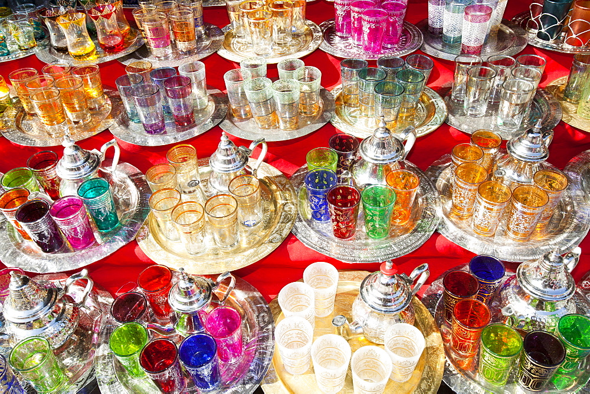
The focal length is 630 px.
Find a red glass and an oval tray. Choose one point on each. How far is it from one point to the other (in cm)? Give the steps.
Red glass: pixel (468, 325), depth ~ 90.3 cm
Oval tray: pixel (248, 237), depth ~ 110.1 cm
Offset in the image plane ~ 34.7 cm
Depth offset = 110.1 - 90.3 = 19.8 cm
Total distance = sqrt(offset in the image plane**2 + depth offset**2) = sqrt(34.7**2 + 19.8**2) = 40.0 cm
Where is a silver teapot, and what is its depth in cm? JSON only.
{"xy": [383, 302], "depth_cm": 92.1}
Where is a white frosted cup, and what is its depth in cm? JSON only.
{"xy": [294, 344], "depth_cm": 94.9}
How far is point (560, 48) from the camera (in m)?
1.480
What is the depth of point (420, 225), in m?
1.090
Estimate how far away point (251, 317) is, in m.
1.009
